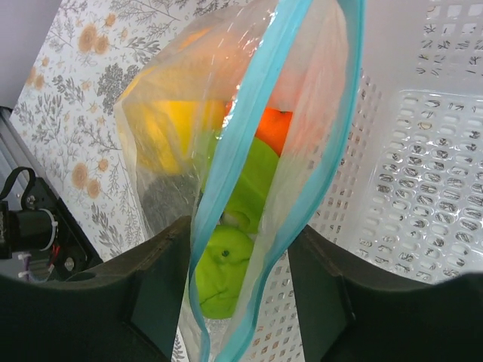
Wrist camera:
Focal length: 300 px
[request] In the image, to move the bag seen at column 272, row 133 to the wrinkled green fruit seen at column 222, row 267, is the direction down or up?
[reply] down
[request] Say left or right: where is the bag seen at column 272, row 133 relative to the gripper in the picture?
[reply] right
[request] To avoid the wrinkled green fruit seen at column 222, row 267, does the gripper go right or left?
[reply] right
